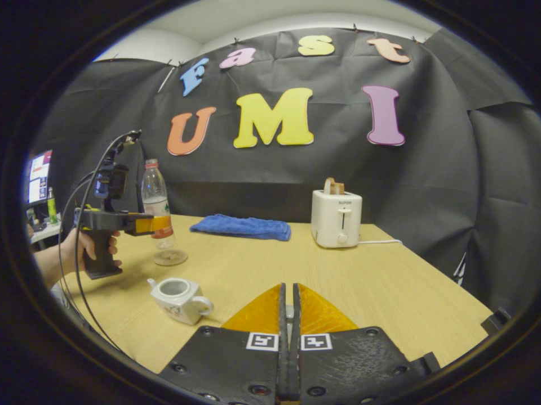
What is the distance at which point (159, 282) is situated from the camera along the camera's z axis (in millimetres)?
278

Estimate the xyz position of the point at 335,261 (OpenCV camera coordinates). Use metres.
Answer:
(0.156, 0.163, 0.394)

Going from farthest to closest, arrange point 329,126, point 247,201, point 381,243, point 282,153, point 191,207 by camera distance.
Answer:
point 191,207 > point 247,201 > point 282,153 > point 329,126 > point 381,243

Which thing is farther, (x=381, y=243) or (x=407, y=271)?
(x=381, y=243)

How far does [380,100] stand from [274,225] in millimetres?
706

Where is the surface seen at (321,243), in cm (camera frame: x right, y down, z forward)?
(14.4, 13.3, 48.5)

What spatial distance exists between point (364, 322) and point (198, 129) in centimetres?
105.9

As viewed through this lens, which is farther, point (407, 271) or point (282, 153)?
point (282, 153)

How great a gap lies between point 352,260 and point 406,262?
146 mm

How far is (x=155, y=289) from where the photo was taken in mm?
177

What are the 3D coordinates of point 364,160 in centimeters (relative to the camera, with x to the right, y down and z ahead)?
(35.1, -18.7, 59.2)

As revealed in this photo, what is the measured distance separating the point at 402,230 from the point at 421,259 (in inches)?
11.48

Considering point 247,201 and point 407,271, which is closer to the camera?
point 407,271

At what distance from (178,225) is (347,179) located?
0.737 meters

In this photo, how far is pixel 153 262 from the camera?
354 mm

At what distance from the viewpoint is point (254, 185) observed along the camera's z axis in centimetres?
75.3

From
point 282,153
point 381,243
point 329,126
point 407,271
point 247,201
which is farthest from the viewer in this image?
point 247,201

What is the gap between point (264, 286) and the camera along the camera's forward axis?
0.303 meters

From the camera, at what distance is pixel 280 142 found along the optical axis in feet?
2.326

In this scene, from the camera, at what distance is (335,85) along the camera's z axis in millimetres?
585

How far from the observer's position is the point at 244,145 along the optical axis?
0.761 m

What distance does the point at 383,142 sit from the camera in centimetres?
53.5

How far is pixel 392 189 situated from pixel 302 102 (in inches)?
21.91
